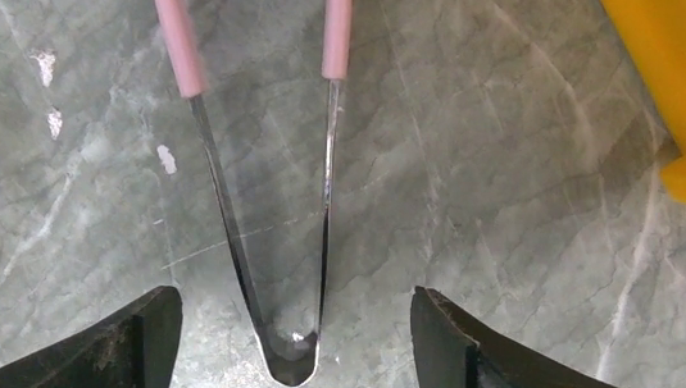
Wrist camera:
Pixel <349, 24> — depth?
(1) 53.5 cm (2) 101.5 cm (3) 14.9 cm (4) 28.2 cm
(3) 14.9 cm
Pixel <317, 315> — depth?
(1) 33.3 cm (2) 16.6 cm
(2) 16.6 cm
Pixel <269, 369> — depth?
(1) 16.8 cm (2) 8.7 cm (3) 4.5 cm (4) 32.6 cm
(1) 16.8 cm
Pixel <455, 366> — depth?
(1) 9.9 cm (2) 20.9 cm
(1) 9.9 cm
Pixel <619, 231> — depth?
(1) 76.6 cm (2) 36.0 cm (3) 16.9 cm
(3) 16.9 cm
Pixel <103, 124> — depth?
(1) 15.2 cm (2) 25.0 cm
(1) 15.2 cm
